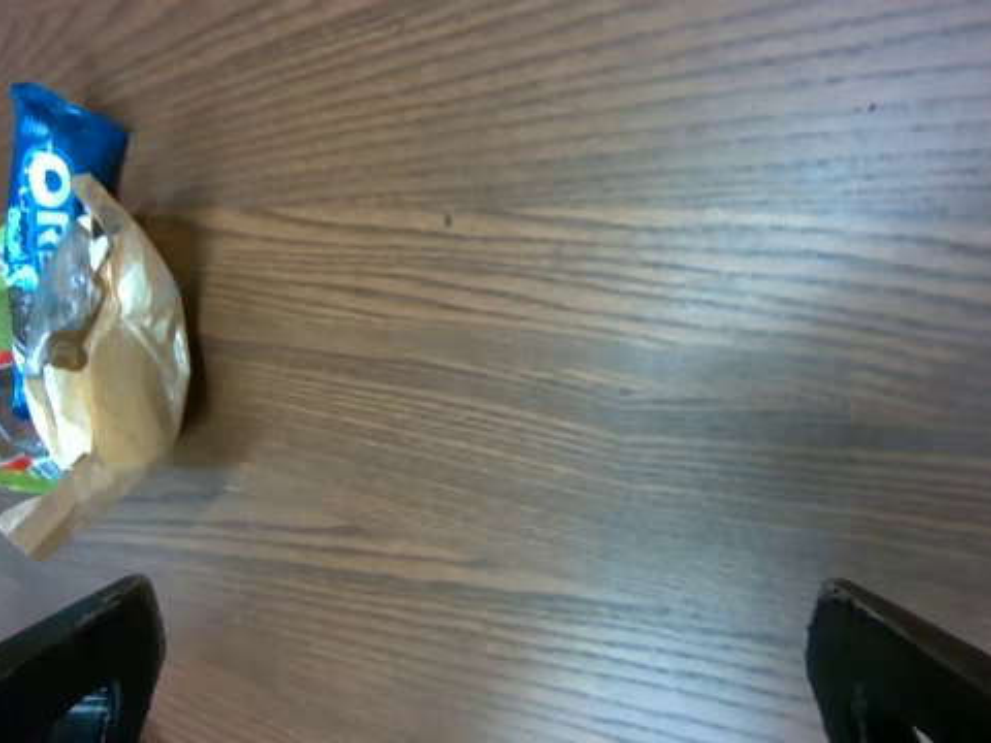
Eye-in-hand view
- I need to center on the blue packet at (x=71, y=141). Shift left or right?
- In the photo, the blue packet at (x=71, y=141) is found to the left of the gripper.
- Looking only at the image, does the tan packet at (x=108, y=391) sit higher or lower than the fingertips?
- In the image, the tan packet at (x=108, y=391) appears higher than the fingertips.
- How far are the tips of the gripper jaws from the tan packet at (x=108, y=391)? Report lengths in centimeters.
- The gap from the gripper tips to the tan packet at (x=108, y=391) is around 30.9cm.
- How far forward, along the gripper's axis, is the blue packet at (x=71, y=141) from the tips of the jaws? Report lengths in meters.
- In the pointing direction, the distance still to close between the jaws and the blue packet at (x=71, y=141) is 0.323m.
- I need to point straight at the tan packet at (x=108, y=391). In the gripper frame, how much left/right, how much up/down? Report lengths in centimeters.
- To center the tan packet at (x=108, y=391) on the tool axis, the gripper moves 19.1cm to the left and 8.0cm down.
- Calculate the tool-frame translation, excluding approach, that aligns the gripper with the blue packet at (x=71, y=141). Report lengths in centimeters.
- To center the blue packet at (x=71, y=141) on the tool axis, the gripper moves 23.5cm to the left and 3.2cm up.
